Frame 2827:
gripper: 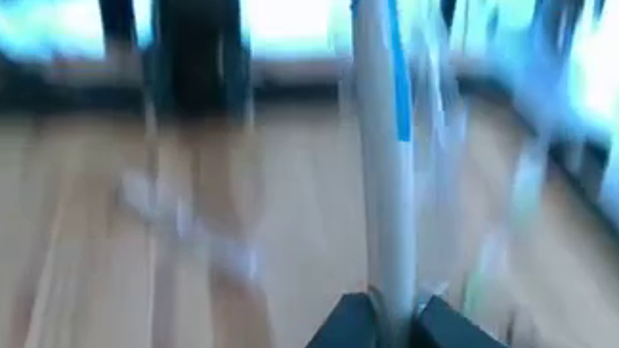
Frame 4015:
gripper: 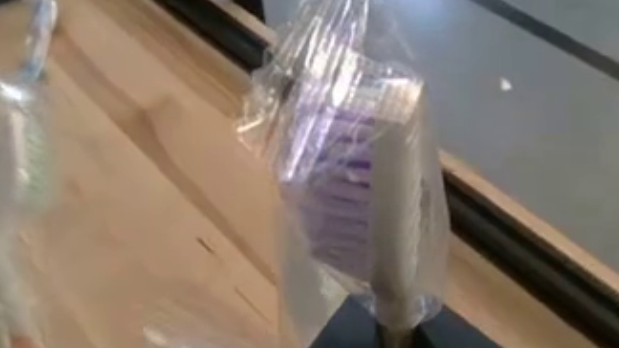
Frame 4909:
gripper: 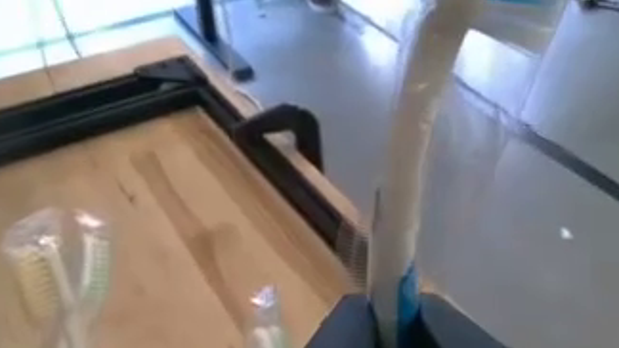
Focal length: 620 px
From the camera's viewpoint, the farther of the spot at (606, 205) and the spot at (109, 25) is the spot at (109, 25).
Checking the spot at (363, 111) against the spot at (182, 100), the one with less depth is the spot at (182, 100).
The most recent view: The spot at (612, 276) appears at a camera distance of 161.9 centimeters.
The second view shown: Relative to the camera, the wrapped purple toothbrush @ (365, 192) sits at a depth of 8.4 centimeters.
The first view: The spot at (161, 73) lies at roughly 71.0 centimeters from the camera.
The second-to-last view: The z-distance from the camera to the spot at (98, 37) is 48.5 centimeters.
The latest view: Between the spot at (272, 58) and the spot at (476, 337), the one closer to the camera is the spot at (476, 337).
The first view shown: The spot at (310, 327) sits 47.0 centimeters from the camera.
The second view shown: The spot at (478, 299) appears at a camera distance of 31.3 centimeters.
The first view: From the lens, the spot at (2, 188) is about 58.9 centimeters away.
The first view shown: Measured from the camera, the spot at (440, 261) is 53.8 centimeters away.
